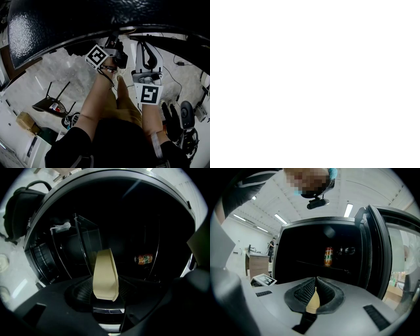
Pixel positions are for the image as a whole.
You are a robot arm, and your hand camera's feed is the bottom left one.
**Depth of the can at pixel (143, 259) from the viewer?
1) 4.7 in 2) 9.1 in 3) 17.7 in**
2

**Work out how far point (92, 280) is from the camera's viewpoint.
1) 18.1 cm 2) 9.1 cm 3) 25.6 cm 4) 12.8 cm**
2

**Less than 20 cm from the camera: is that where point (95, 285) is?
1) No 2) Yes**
2

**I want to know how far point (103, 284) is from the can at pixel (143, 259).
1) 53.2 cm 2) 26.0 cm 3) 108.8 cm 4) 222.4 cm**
2

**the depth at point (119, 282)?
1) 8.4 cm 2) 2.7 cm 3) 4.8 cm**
1

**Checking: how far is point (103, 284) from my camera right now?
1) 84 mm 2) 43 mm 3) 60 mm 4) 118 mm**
1

